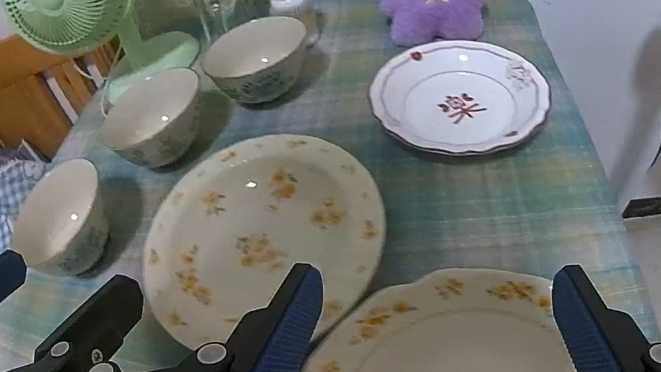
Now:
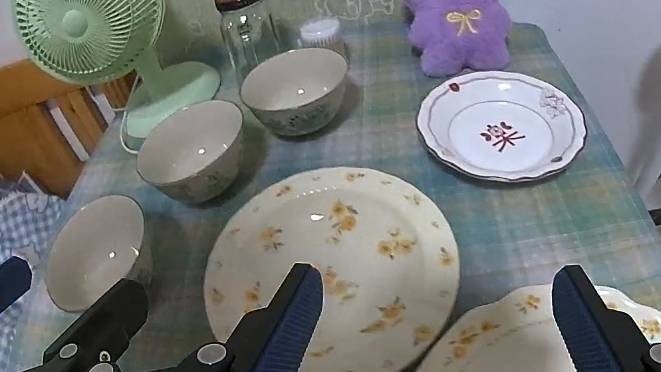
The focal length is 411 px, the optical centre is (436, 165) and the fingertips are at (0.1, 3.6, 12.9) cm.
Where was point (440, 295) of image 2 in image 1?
[357, 270]
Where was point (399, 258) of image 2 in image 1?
[329, 229]
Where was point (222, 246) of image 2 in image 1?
[166, 210]
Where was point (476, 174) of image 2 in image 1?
[420, 145]
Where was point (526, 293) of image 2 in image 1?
[447, 275]
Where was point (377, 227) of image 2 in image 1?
[313, 197]
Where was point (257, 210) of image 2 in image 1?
[202, 175]
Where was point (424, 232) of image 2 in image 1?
[353, 203]
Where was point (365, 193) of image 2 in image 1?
[304, 161]
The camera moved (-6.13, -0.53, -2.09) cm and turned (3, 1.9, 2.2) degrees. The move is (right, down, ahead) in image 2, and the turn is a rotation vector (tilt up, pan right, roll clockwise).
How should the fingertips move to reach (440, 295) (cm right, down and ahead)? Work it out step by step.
Same point in image 1: (357, 270)
Lens distortion: small
Corrected for the turn = (357, 270) rotated by (-3, -1.9, -2.2) degrees = (346, 297)
Parallax in x = 346 - 440 = -94 px
Pixels from centre = 346 - 436 = -90 px
Depth = (focal length · move right - pixels from centre · move ahead) / parallax = (411 · (-6.13) - (-90) · (-2.09)) / (-94) = (-2519.43 - 188.1) / (-94) = -2707.53 / (-94) = 28.8 cm
Right of the camera ≈ 0.3 cm
Down from the camera ≈ 9.4 cm
Offset = (right, down, depth) - fingertips = (0.3, 9.4, 28.8) - (0.1, 3.6, 12.9) = (0.2, 5.8, 15.9) cm
Would closing now pinch that exact spot? no
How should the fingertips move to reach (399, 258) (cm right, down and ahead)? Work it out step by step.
Same point in image 1: (329, 229)
Lens distortion: small
Corrected for the turn = (329, 229) rotated by (-3, -1.9, -2.2) degrees = (316, 256)
Parallax in x = 316 - 399 = -83 px
Pixels from centre = 316 - 436 = -120 px
Depth = (focal length · move right - pixels from centre · move ahead) / parallax = (411 · (-6.13) - (-120) · (-2.09)) / (-83) = (-2519.43 - 250.8) / (-83) = -2770.23 / (-83) = 33.4 cm
Right of the camera = (x - centre x) · depth / focal length = (399 - 436) · 33.4 / 411 = -3.0 cm
Down from the camera = (y - centre y) · depth / focal length = (258 - 165) · 33.4 / 411 = 7.6 cm
Offset = (right, down, depth) - fingertips = (-3.0, 7.6, 33.4) - (0.1, 3.6, 12.9) = (-3.1, 4.0, 20.5) cm
Would closing now pinch that exact spot? no
